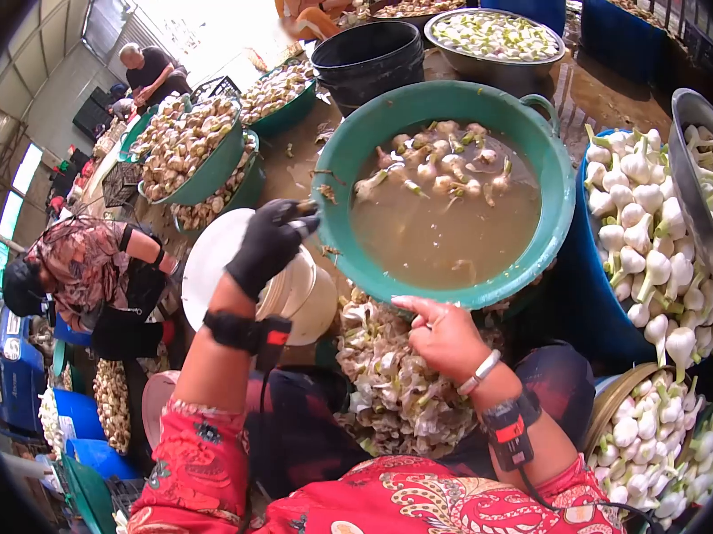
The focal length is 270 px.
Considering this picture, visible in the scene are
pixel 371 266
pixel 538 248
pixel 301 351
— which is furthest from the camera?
pixel 301 351

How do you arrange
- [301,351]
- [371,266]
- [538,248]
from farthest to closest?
[301,351] > [371,266] > [538,248]

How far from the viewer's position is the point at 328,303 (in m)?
0.79

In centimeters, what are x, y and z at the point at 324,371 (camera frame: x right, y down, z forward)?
(-7.5, 24.4, 60.5)

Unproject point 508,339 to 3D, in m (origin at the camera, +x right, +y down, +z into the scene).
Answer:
(0.407, 0.200, 0.638)

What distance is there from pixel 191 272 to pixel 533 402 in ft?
2.39

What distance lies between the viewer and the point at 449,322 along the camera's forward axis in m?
0.27

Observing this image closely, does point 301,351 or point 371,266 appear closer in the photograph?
point 371,266

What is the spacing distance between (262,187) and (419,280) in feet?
2.95

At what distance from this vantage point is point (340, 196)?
0.59 metres

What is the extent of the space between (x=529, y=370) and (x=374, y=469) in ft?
0.84

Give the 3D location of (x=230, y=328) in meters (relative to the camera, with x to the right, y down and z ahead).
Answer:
(-0.132, 0.065, 0.261)

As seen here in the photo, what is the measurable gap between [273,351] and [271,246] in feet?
0.40

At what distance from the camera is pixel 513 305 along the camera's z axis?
514 millimetres

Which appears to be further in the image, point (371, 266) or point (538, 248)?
point (371, 266)

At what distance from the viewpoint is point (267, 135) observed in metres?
1.19

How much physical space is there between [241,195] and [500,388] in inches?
40.65

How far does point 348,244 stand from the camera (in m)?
0.54

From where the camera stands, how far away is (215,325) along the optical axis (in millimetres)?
259

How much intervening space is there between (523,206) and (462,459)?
487 millimetres

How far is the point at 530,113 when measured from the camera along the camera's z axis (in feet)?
1.47

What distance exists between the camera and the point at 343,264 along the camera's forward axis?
0.50 metres
